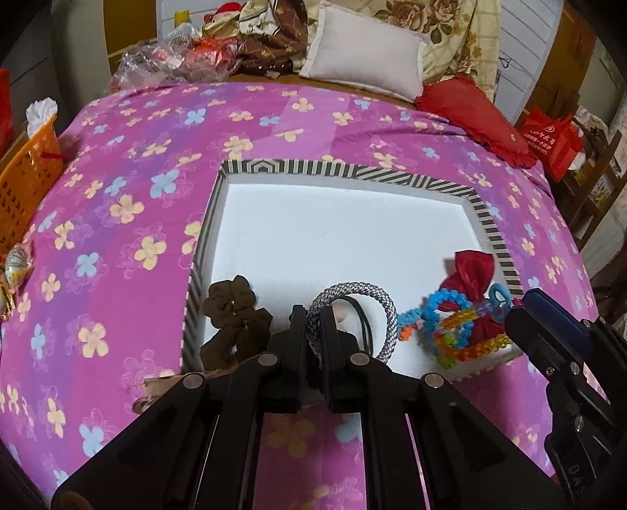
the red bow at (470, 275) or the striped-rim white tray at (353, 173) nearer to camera the red bow
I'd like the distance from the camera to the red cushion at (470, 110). 48.9 centimetres
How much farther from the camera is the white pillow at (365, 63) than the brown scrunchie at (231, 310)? 39.2 centimetres
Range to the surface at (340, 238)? 24.1 centimetres
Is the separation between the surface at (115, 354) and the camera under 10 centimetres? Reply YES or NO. NO
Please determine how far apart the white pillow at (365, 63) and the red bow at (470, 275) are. 71.8 centimetres
